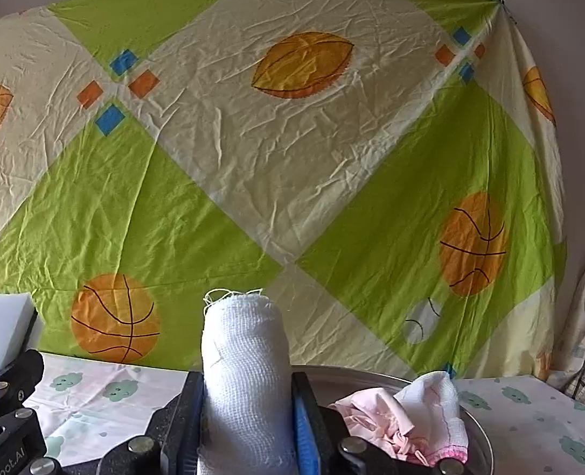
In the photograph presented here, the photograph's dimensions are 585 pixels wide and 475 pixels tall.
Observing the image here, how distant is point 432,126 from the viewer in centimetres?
45.0

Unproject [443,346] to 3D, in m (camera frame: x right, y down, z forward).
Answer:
(0.244, 0.160, 0.466)

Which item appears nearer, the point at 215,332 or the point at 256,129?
the point at 215,332

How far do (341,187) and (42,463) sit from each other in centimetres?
42.4

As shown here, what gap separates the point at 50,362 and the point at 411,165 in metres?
0.634

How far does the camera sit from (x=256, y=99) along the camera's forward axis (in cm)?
42.8

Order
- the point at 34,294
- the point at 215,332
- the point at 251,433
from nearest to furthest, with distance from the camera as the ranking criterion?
the point at 251,433 → the point at 215,332 → the point at 34,294

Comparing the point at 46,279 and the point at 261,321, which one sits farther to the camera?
the point at 46,279

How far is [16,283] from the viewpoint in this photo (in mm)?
393

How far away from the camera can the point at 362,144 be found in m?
0.444

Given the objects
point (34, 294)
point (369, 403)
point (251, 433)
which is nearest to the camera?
point (251, 433)

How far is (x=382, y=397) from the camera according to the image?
223 millimetres

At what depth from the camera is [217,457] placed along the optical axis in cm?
8.4

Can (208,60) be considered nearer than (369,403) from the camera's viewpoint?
No

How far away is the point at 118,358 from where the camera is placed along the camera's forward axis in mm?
431

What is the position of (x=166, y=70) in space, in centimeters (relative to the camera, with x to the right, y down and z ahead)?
(-17.1, -25.4, 41.6)

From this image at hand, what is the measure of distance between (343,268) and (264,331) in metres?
0.360

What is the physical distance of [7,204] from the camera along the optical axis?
389 millimetres

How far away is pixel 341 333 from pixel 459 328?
0.198m

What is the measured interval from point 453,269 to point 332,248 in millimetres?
193

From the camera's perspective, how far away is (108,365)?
420 millimetres

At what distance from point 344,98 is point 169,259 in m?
0.329

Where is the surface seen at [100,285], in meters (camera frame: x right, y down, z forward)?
(-0.269, 0.060, 0.407)
